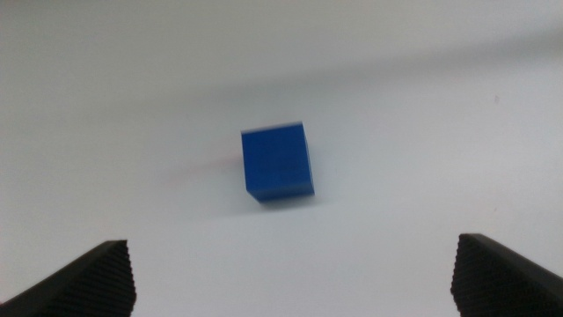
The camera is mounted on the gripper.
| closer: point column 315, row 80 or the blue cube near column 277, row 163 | blue cube near column 277, row 163 |
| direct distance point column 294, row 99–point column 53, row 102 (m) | 0.26 |
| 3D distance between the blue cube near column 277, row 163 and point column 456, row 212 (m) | 0.15 |
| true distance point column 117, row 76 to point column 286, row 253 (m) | 0.26 |
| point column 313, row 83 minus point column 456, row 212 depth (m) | 0.06 |
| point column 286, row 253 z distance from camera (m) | 0.33 |
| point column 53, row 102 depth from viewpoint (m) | 0.43 |
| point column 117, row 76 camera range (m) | 0.42 |
